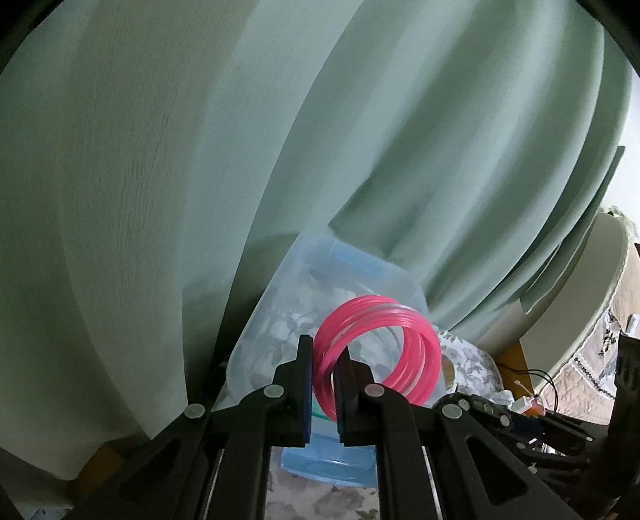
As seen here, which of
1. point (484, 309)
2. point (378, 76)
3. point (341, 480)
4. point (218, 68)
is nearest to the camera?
point (218, 68)

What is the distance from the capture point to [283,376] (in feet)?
0.296

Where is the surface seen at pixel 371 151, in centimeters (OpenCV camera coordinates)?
(8.8, -18.9, 40.6)

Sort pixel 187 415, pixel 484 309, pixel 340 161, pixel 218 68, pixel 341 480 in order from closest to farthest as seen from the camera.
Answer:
pixel 187 415 → pixel 218 68 → pixel 341 480 → pixel 340 161 → pixel 484 309

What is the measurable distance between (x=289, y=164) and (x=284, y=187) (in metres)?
0.041

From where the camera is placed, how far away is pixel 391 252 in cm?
50.0

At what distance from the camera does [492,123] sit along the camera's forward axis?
12.32 inches

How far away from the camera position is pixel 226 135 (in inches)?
7.10

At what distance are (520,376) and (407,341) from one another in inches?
23.76

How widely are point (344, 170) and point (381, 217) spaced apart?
12.5 centimetres

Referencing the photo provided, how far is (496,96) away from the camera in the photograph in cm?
28.3

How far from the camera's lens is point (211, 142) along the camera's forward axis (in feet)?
0.560

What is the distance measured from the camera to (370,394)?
0.075 m

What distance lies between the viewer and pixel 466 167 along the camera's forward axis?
36.9cm

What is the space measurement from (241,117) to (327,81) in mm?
194

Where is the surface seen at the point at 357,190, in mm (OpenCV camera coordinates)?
(71, -133, 472)

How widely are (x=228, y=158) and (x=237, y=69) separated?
82 mm

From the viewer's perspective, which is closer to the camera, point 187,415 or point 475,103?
point 187,415

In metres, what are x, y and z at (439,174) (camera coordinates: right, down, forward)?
(0.206, -0.151, 0.388)

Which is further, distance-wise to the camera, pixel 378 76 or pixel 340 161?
pixel 340 161

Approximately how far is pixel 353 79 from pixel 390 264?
0.295m

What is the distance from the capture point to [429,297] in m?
0.555

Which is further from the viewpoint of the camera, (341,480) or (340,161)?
(340,161)
